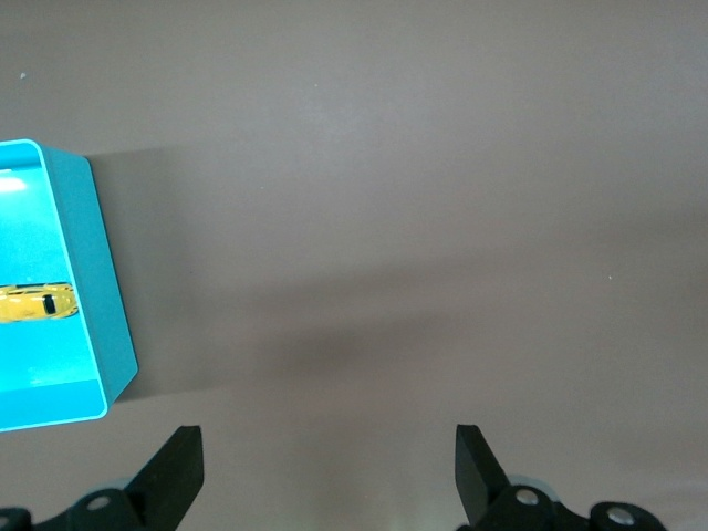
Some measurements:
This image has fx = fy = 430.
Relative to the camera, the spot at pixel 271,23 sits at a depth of 20.1 inches.
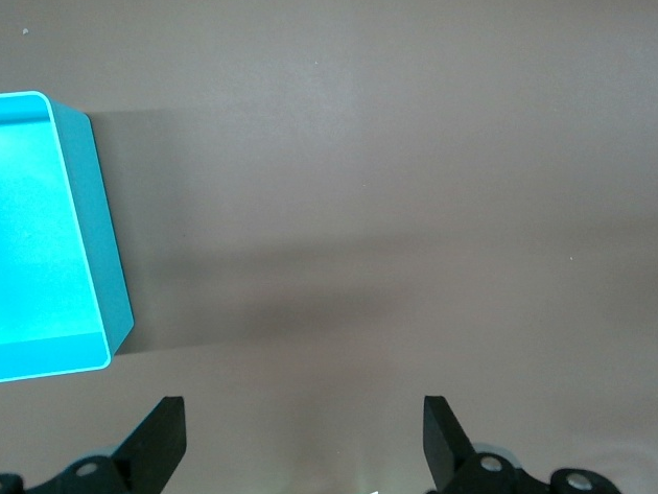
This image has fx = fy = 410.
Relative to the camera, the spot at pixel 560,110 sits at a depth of 22.2 inches.
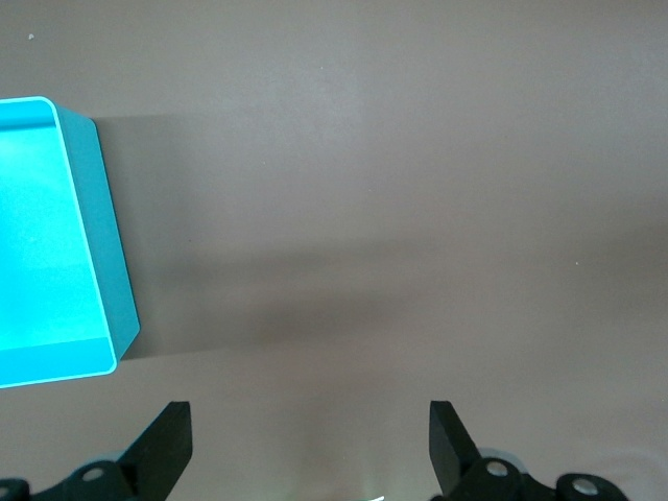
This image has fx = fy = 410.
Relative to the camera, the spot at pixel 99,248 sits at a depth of 18.3 inches.
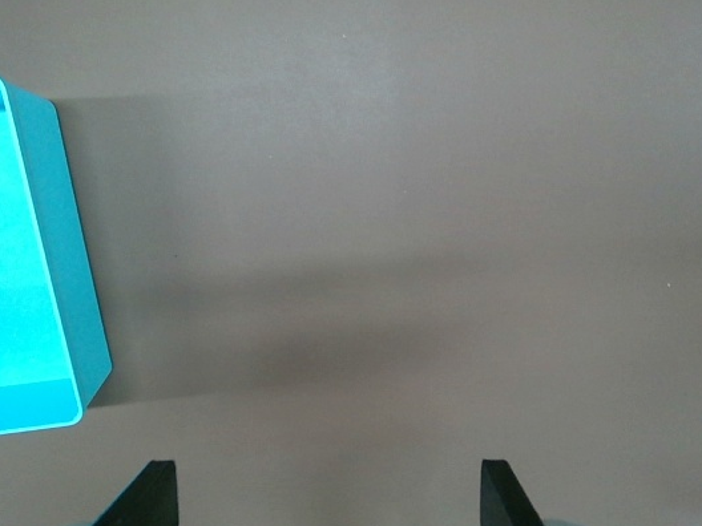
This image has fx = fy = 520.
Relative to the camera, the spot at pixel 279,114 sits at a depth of 21.2 inches.
